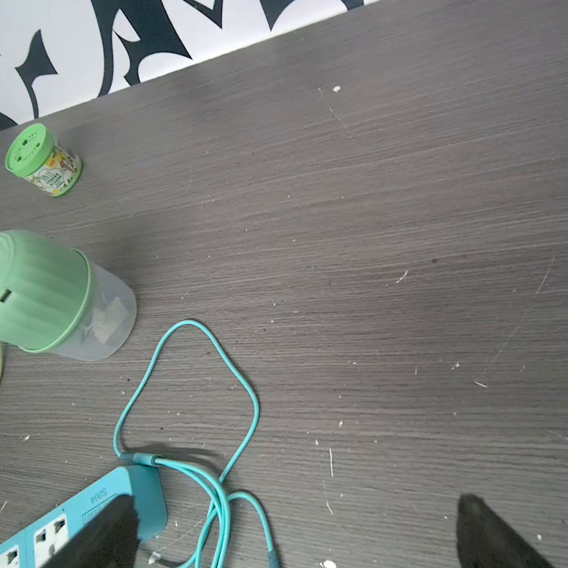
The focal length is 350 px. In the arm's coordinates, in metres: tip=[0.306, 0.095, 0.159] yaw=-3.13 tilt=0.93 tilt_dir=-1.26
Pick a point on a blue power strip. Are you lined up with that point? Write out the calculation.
Blue power strip: at (14, 561)
Spot straight below the gripper: (397, 491)
Offset right in the image ≈ -0.293 m
Offset up in the image ≈ -0.053 m
Image right, in the arm's axes = (cos(yaw), sin(yaw)) = (cos(-3.13), sin(-3.13)) = (-1.000, -0.012)
Image up, in the arm's axes = (-sin(yaw), cos(yaw)) = (0.012, -1.000)
Move = offset right × image right + offset up × image up = -0.293 × (-1.000, -0.012) + (-0.053) × (0.012, -1.000) = (0.292, 0.057) m
Goal = tip + move = (0.306, 0.095) + (0.292, 0.057) = (0.598, 0.152) m
Length of the move = √(0.292² + 0.057²) = 0.298 m
Lined up (within 0.02 m)? 0.298 ≥ 0.02, so no
